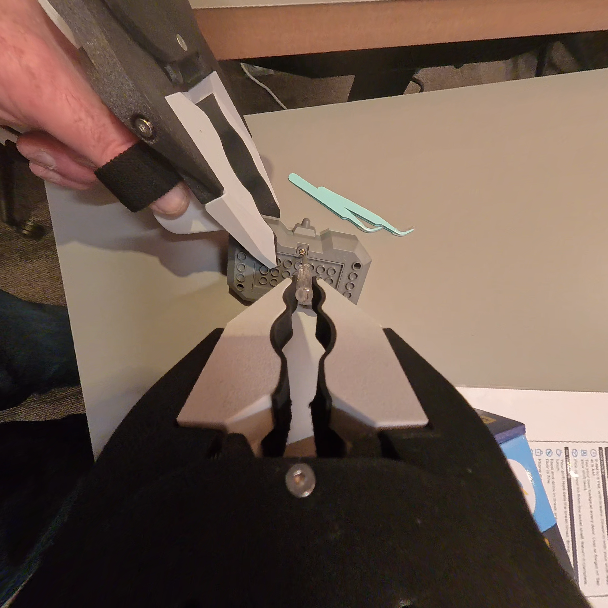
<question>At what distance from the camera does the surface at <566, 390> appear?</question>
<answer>24.8 centimeters</answer>
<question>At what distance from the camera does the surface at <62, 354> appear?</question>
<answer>37.4 centimeters</answer>
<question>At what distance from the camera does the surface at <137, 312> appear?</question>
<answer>20.8 centimeters</answer>
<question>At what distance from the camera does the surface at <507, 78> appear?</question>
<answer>128.1 centimeters</answer>
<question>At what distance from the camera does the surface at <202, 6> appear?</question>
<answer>16.4 centimeters</answer>
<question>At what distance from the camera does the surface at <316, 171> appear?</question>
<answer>24.6 centimeters</answer>
